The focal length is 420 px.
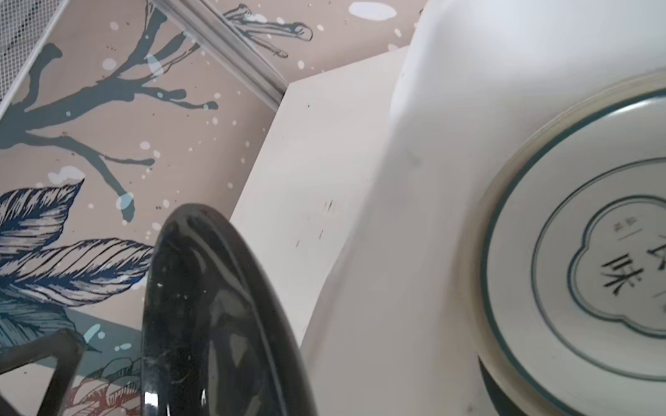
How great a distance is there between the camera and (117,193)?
0.639m

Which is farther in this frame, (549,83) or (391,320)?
(549,83)

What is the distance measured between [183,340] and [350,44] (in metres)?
0.542

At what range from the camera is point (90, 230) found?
0.614 meters

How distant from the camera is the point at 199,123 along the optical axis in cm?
71.8

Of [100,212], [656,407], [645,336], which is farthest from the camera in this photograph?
[100,212]

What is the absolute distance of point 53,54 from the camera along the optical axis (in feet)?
1.922

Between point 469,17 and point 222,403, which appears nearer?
point 222,403

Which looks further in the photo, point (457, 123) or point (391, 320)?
point (457, 123)

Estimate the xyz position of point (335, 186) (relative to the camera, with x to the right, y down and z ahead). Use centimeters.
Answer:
(0.2, -2.2, 52.6)

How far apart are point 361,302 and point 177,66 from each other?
59.3 centimetres

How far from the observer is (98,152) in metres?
0.622

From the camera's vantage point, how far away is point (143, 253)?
2.170 feet

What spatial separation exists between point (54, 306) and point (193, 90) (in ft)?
1.238

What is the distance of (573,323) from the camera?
23.8 centimetres

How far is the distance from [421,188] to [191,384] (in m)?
0.171

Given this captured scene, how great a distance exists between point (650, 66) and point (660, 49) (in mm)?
12

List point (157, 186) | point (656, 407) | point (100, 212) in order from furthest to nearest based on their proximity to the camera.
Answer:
point (157, 186), point (100, 212), point (656, 407)

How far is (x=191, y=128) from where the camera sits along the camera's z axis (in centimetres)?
71.1

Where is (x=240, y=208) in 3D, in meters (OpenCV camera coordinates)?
(-0.149, 0.004, 0.672)

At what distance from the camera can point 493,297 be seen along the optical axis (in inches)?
10.38

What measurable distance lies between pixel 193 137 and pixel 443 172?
0.537m

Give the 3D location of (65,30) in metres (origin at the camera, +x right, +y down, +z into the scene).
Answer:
(-0.367, -0.223, 0.595)
